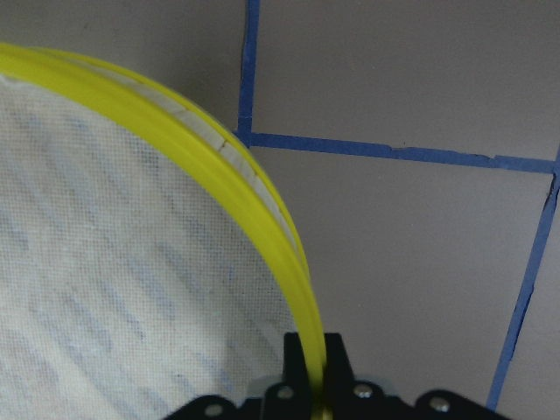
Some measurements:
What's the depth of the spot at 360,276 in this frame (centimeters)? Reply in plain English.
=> The range from the camera to the spot at 360,276 is 33cm.
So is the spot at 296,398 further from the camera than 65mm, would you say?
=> yes
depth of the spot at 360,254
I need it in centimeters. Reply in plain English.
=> In camera coordinates, the spot at 360,254 has a depth of 32cm.
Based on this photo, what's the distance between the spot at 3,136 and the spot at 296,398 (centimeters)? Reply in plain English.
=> The estimated distance from the spot at 296,398 to the spot at 3,136 is 13cm.
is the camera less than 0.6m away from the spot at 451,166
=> yes
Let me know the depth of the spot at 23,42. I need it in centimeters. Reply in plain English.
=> From where the picture was taken, the spot at 23,42 is about 28cm away.
